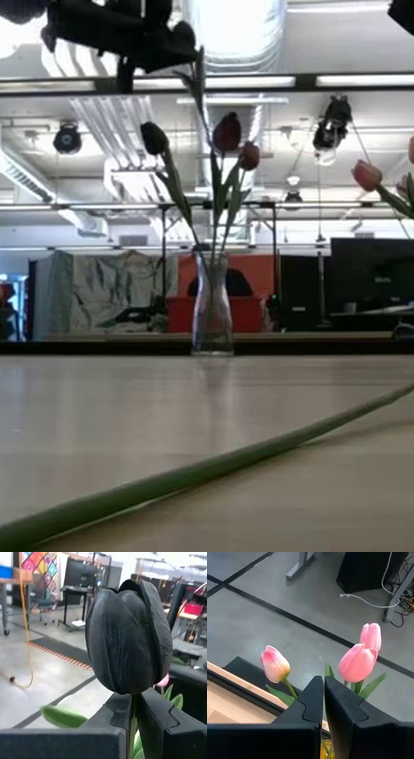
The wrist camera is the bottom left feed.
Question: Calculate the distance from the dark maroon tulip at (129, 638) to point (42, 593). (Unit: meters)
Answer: Roughly 5.337 m in a straight line.

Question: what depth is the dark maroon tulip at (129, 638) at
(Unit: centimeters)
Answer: 7.7 cm from the camera.

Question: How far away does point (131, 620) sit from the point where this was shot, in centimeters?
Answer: Its depth is about 7.6 cm.

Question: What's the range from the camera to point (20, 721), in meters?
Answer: 1.777 m or so.

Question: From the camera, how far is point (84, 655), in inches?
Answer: 132.6 in, roughly.

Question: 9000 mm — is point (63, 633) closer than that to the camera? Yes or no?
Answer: yes

